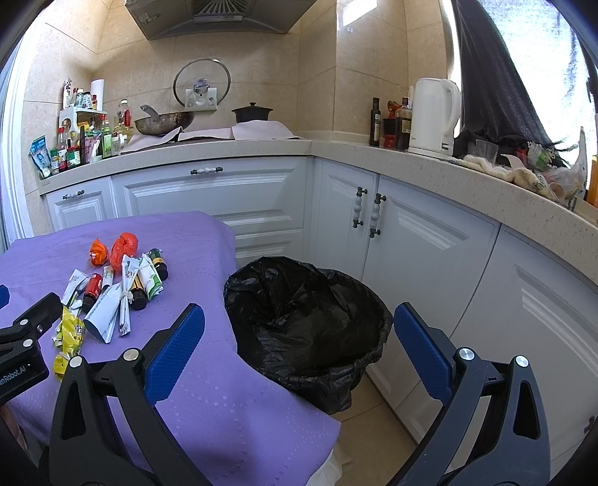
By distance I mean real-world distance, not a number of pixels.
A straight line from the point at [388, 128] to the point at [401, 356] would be nine hundred forty-three millimetres long.
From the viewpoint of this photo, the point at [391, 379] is five hundred seventy-four millimetres away.
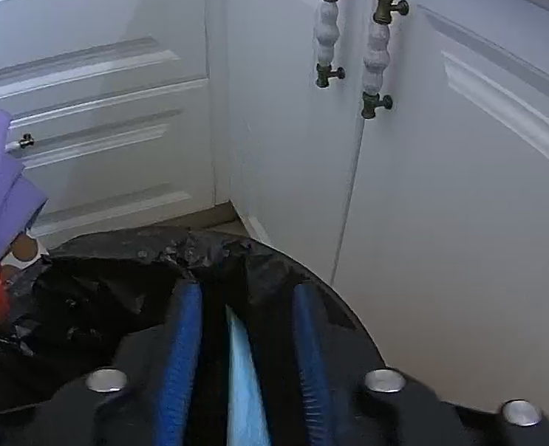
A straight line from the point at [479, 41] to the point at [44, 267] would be three hundred forty-five millimetres long.
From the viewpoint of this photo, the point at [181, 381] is eighty-seven millimetres away.
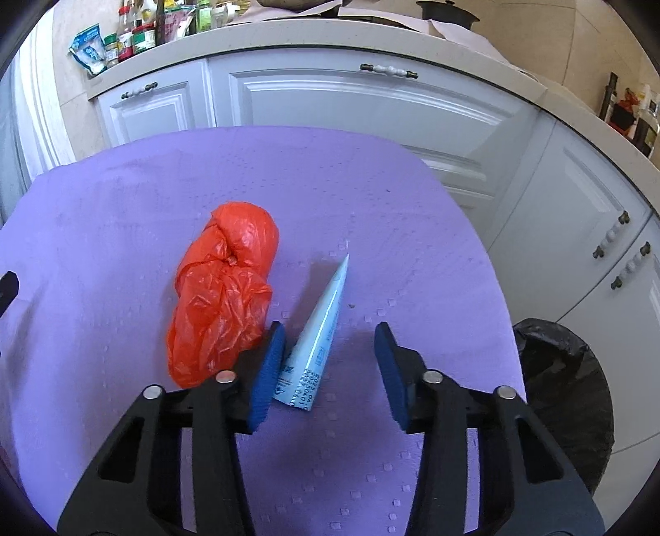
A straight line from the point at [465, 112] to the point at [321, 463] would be six hundred fifty-three millimetres long.
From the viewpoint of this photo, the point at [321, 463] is eighty-five millimetres away.
